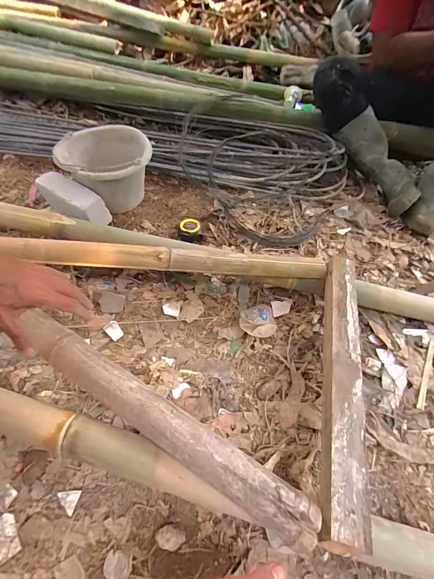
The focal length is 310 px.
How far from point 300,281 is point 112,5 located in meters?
1.601

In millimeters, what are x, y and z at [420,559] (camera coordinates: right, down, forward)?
(269, 357, 404)

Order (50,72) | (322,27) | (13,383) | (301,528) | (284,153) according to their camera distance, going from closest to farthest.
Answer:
(301,528)
(13,383)
(284,153)
(50,72)
(322,27)

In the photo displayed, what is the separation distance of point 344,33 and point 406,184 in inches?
33.29

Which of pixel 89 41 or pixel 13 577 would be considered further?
pixel 89 41

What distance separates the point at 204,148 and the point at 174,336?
75.2 cm

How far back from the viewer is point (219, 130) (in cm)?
121.6

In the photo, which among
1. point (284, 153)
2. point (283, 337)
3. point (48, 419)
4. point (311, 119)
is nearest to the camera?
point (48, 419)

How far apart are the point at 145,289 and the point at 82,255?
6.81 inches

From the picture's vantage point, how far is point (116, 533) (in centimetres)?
45.3

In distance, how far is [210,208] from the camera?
99.0 cm

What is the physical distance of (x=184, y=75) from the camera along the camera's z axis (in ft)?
4.768

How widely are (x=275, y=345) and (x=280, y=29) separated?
5.304 ft

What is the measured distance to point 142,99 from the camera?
117.8 centimetres

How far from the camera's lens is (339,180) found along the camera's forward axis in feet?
3.604

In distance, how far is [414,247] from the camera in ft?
3.168

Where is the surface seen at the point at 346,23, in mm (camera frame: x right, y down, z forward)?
(567, -1170, 1344)

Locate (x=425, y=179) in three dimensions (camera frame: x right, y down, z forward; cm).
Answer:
(72.1, -38.0, 105.9)

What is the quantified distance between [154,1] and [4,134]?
1.038m

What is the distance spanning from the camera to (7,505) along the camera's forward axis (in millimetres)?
460

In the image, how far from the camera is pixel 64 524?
0.452 m

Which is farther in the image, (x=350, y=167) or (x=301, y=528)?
(x=350, y=167)

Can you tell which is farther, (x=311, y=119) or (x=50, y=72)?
(x=50, y=72)
